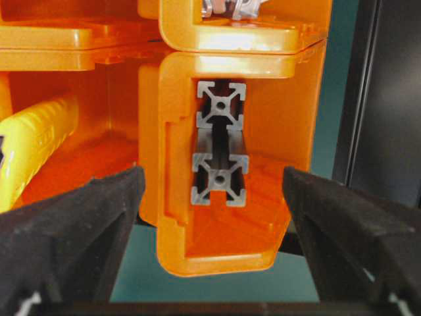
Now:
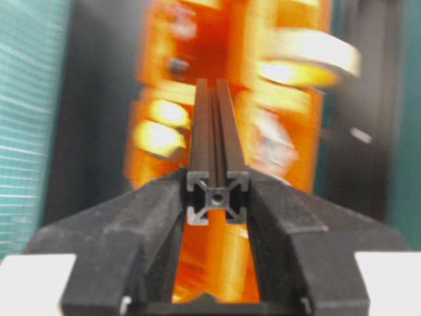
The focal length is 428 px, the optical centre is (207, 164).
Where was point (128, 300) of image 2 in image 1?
on the gripper
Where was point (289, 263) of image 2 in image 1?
on the gripper
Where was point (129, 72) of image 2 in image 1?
out of view
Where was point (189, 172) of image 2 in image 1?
moved
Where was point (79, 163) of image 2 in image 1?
out of view
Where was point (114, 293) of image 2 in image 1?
on the gripper
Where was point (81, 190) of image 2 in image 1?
out of view
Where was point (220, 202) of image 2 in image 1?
moved
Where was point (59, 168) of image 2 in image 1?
out of view
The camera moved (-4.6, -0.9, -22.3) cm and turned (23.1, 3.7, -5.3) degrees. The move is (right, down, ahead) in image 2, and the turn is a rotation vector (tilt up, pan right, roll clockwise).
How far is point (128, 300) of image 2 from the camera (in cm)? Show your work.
Match in image 1: it moves with the camera, so can't triangulate
Depth by eye ≈ 7.8 cm
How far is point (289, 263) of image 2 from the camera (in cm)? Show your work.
Match in image 1: it moves with the camera, so can't triangulate
Depth by eye ≈ 9.2 cm
